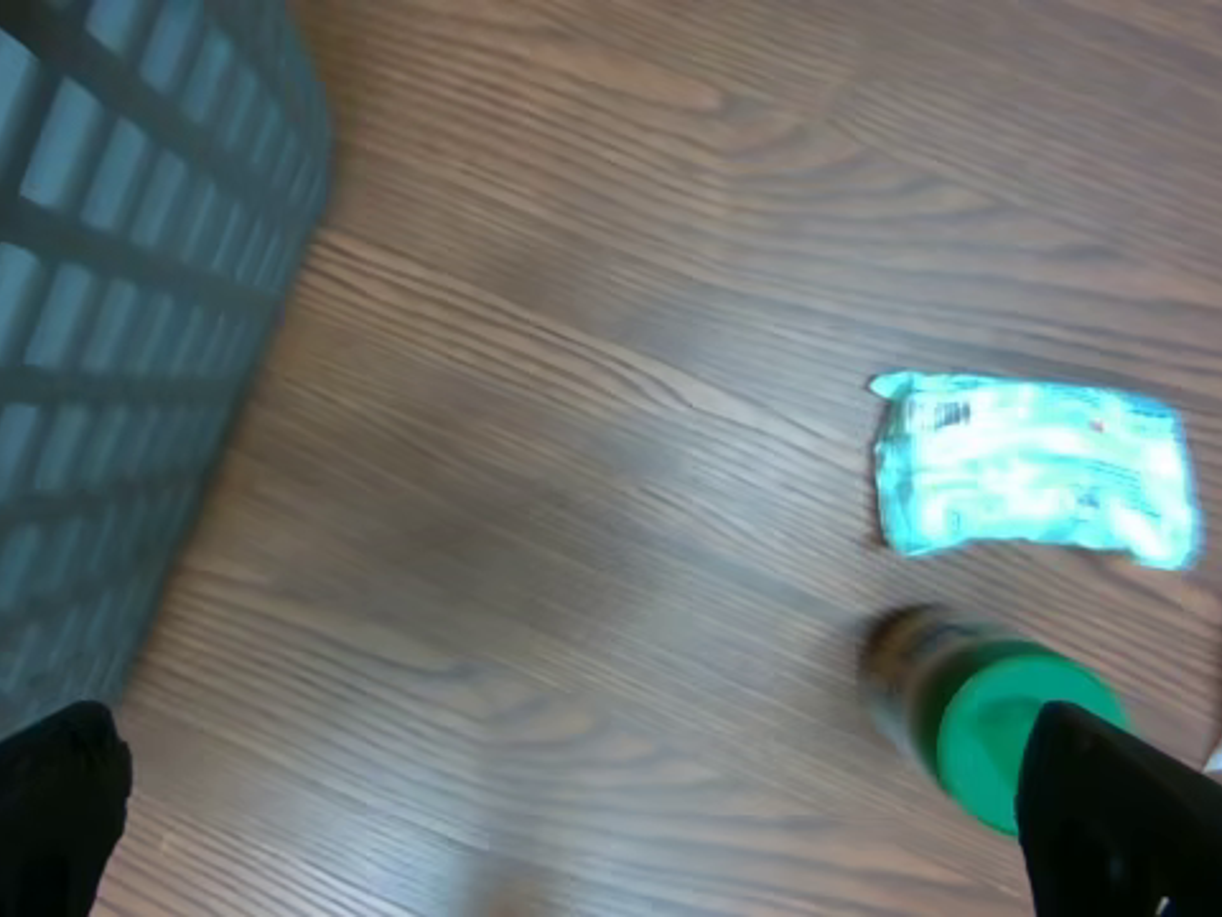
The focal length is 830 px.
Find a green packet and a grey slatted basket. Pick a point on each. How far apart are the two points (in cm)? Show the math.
Green packet: at (1042, 462), depth: about 33.6 cm
Grey slatted basket: at (6, 360), depth: about 18.4 cm
Offset in the image plane: about 32.8 cm
Depth offset = 33.6 - 18.4 = 15.2 cm
Straight-line distance = sqrt(offset in the image plane^2 + depth offset^2) = sqrt(32.8^2 + 15.2^2) = 36.2 cm
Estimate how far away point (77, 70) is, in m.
0.168
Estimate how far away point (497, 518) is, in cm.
38.4
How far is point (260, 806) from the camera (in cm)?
39.8
